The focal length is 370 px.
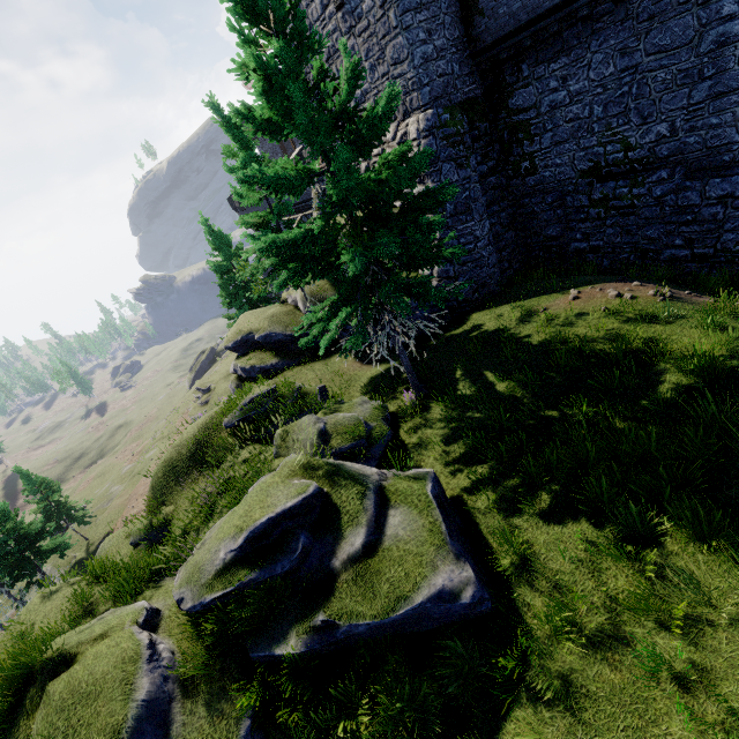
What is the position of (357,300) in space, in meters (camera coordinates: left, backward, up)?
(0.34, -10.25, 1.91)

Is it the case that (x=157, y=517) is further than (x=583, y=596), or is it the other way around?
(x=157, y=517)

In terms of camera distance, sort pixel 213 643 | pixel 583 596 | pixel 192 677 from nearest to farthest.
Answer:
pixel 583 596 < pixel 192 677 < pixel 213 643

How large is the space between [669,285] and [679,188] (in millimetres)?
3679

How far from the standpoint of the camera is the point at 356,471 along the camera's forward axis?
8945mm

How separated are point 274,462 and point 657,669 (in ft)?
31.8

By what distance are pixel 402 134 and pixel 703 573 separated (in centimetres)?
1743

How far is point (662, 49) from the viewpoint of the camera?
463 inches

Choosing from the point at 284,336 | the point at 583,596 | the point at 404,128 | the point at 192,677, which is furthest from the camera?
the point at 284,336

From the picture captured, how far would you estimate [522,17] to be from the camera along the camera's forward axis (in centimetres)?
1341

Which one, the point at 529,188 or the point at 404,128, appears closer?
the point at 404,128

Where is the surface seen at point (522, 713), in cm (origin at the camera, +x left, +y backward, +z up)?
(-235, -566, -527)

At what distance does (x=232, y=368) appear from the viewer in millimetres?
23828

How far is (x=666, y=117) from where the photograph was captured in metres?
12.6

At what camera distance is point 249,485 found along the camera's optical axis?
11.1 metres

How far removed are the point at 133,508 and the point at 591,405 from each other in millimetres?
42802

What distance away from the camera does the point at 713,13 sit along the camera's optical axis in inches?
419

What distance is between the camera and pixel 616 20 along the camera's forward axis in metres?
12.0

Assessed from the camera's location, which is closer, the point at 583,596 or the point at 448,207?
the point at 583,596

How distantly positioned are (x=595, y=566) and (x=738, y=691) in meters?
2.06

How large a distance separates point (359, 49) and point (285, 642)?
20983 millimetres

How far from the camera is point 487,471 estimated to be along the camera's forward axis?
30.3 ft

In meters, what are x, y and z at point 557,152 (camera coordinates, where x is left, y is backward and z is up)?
(-7.91, -15.59, 9.13)
